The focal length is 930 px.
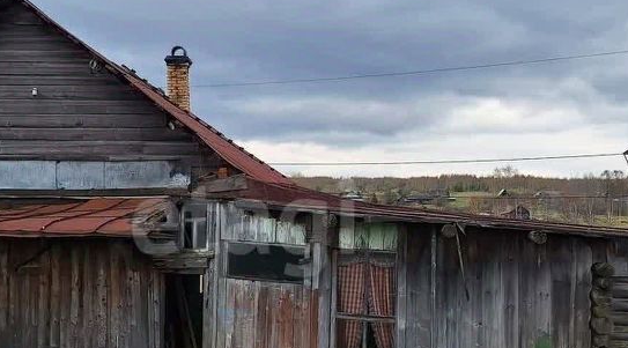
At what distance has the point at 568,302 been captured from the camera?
41.7ft

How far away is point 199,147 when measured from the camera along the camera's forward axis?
16.7 meters

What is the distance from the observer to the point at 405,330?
42.6 ft

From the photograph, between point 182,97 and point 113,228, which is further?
point 182,97

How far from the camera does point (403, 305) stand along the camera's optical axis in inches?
511

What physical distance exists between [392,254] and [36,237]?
18.0 ft

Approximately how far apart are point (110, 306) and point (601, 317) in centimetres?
744

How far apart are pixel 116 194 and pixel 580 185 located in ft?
153

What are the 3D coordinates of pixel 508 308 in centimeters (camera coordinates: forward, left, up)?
(1278, -257, -177)

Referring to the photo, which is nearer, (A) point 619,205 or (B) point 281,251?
(B) point 281,251

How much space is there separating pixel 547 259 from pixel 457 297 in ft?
4.25

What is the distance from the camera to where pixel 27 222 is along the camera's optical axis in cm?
1451

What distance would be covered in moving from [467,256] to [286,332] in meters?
2.76

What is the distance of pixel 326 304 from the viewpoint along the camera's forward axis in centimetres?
1321

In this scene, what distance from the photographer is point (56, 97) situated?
17155mm

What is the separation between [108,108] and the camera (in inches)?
668

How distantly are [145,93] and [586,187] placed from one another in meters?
46.4

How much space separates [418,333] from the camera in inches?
510

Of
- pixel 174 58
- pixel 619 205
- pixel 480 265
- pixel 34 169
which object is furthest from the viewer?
pixel 619 205

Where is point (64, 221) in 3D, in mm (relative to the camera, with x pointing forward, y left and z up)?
(14524, 3960, -754)

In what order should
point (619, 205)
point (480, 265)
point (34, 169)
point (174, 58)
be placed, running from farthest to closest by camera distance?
point (619, 205), point (174, 58), point (34, 169), point (480, 265)

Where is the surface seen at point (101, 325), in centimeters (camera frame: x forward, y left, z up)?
(1500, 345, -244)

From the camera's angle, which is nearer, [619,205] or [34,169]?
[34,169]
